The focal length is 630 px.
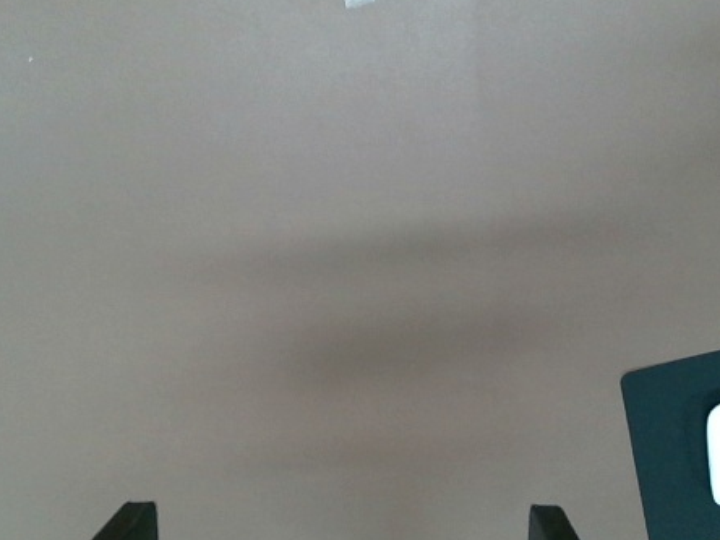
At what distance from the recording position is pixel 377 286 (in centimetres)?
56.7

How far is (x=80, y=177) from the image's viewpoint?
0.561m

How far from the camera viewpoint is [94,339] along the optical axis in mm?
600

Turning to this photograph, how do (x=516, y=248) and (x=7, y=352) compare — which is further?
(x=7, y=352)

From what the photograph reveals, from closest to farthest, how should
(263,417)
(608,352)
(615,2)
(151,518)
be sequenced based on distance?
(151,518) < (615,2) < (608,352) < (263,417)

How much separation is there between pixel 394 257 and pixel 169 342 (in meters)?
0.227

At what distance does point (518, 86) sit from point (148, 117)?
0.313m

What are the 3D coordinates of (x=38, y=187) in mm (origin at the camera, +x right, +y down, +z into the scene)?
(-285, -73, 566)

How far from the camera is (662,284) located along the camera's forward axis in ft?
1.796

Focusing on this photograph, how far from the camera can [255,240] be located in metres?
0.564

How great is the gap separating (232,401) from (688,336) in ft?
1.407

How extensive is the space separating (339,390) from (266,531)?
17.8 cm

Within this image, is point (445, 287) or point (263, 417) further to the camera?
point (263, 417)

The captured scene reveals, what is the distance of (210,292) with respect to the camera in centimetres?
58.0

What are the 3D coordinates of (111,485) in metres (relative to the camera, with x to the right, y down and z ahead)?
(-0.252, 0.219, 0.641)

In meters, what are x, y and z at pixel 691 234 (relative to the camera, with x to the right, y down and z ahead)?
(0.289, -0.031, 0.534)

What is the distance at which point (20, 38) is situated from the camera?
53.5cm

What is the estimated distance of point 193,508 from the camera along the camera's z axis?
641 mm

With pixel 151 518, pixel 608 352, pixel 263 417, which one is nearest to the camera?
pixel 151 518

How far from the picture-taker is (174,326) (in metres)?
0.591

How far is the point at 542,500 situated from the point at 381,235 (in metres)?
0.309

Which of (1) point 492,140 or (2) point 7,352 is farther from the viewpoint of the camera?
(2) point 7,352

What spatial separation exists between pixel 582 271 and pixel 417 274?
0.147 m
